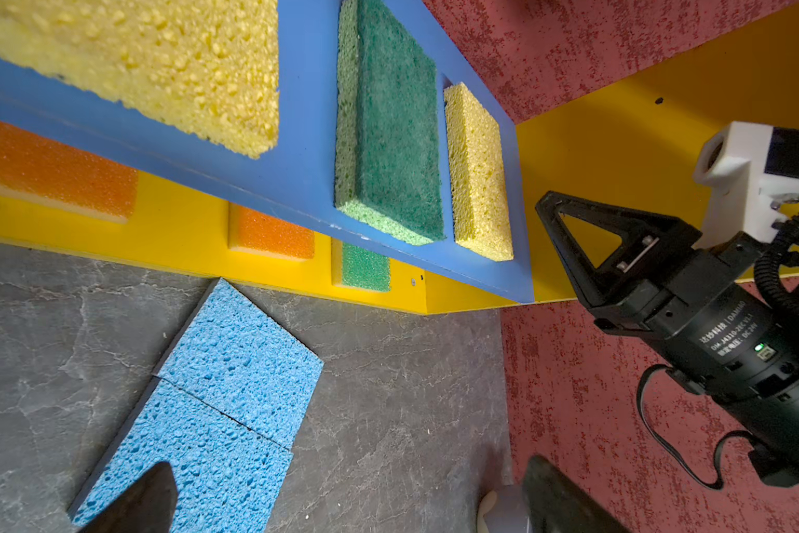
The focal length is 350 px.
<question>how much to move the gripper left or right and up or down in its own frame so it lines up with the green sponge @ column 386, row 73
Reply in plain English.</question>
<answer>The sideways and vertical offset from the gripper's axis to the green sponge @ column 386, row 73 is 0.022 m right and 0.095 m up.</answer>
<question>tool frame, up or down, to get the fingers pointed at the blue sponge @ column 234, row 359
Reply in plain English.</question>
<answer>To aim directly at the blue sponge @ column 234, row 359, the end effector must shift, in its own frame, down.</answer>
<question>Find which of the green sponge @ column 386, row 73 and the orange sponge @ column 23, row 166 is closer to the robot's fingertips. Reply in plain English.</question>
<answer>Comparing distances from the fingertips to the green sponge @ column 386, row 73 and to the orange sponge @ column 23, row 166, the shorter one belongs to the green sponge.</answer>
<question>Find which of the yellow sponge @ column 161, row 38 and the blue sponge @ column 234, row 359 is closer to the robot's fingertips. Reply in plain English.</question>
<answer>Comparing distances from the fingertips to the yellow sponge @ column 161, row 38 and to the blue sponge @ column 234, row 359, the shorter one belongs to the yellow sponge.</answer>
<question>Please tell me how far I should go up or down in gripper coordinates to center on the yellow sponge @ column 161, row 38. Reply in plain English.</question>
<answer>The gripper's vertical error to the yellow sponge @ column 161, row 38, expressed in its own frame, is 0.100 m up.</answer>
